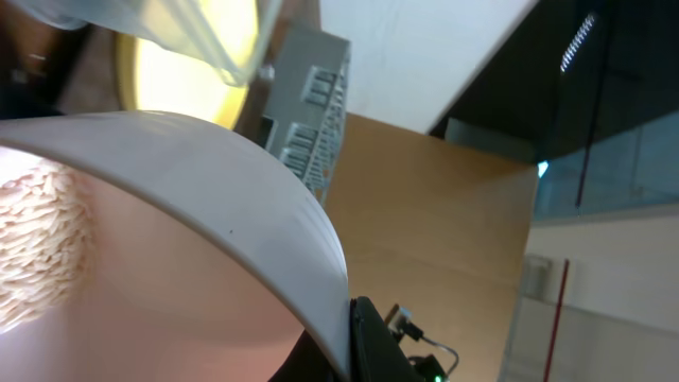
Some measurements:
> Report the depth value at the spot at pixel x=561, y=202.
80.5 in
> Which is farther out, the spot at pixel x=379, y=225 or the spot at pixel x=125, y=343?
the spot at pixel x=379, y=225
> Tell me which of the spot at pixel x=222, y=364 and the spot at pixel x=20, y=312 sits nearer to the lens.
the spot at pixel x=20, y=312
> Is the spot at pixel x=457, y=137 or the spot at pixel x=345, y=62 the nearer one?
the spot at pixel x=345, y=62
